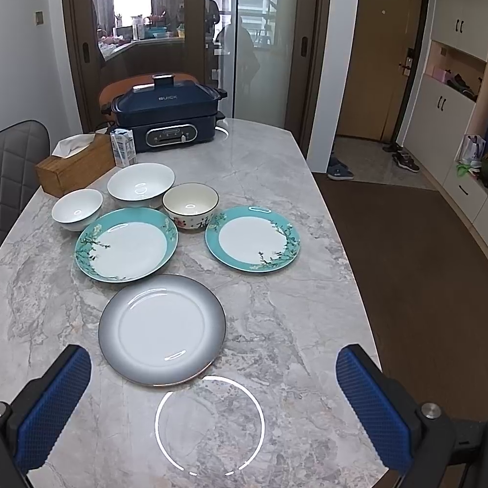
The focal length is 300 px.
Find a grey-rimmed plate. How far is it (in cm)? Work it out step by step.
Position in the image: (162, 328)
Opposite edges: (102, 355), (223, 308)
Size in pixels = sqrt((223 - 102)**2 + (355 - 308)**2) = 130 px
Actual size ~ 20.5 cm
Depth = focal length * actual size / size in pixels = 300 * 20.5 / 130 = 47.3 cm
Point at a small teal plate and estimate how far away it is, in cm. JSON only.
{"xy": [252, 237], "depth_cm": 61.0}
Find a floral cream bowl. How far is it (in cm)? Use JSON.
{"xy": [189, 205], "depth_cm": 60.3}
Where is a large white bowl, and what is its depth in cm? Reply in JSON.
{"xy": [140, 183], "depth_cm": 71.9}
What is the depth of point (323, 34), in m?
1.352
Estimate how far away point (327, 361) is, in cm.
42.5
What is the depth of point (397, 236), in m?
1.760
